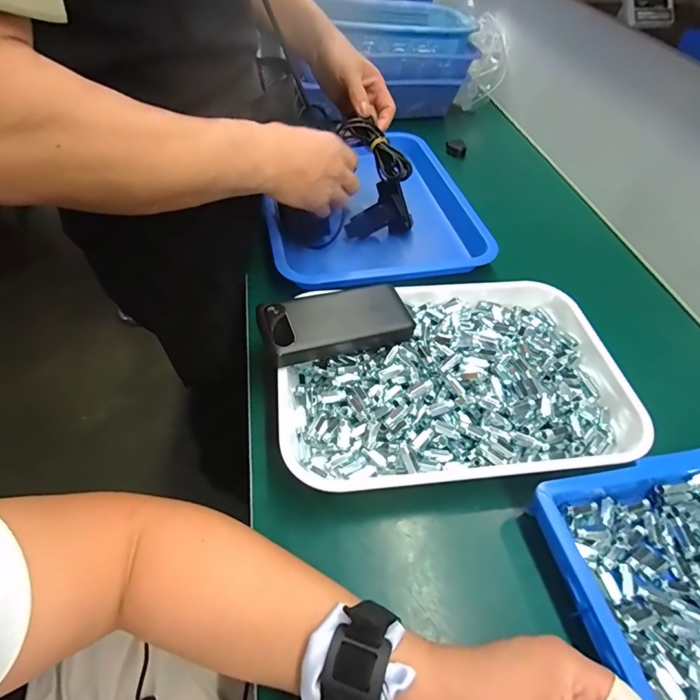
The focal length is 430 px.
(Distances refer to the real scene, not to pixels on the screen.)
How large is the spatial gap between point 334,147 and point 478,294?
0.775 ft

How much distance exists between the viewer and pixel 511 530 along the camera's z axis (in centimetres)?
37.8

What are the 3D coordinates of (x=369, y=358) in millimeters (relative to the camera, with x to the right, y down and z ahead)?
(20, 9, 440)

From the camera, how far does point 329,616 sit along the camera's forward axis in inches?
10.38

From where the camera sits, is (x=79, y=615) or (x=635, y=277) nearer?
(x=79, y=615)

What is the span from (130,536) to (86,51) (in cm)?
37.8

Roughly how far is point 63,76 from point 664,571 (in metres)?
0.563

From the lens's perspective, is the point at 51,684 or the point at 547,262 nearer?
the point at 51,684

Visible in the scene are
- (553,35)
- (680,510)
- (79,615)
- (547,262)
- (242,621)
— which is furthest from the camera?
(553,35)

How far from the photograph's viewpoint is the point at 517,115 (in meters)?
0.845

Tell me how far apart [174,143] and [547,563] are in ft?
1.468

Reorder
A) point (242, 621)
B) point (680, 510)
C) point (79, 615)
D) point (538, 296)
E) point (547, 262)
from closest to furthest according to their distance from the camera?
1. point (79, 615)
2. point (242, 621)
3. point (680, 510)
4. point (538, 296)
5. point (547, 262)

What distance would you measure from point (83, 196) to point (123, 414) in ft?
3.906

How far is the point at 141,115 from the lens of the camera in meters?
0.301

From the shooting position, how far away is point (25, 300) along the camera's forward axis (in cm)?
150.7

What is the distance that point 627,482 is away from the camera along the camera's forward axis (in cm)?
37.4

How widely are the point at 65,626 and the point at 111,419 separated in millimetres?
1225

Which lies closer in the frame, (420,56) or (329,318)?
(329,318)

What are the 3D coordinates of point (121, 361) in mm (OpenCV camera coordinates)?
(-736, 39, 1381)

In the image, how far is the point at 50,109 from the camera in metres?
0.253

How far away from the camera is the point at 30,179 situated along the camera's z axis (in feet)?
0.874

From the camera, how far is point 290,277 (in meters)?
0.529

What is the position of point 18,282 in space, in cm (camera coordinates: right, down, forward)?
(-116.6, -23.7, 150.6)
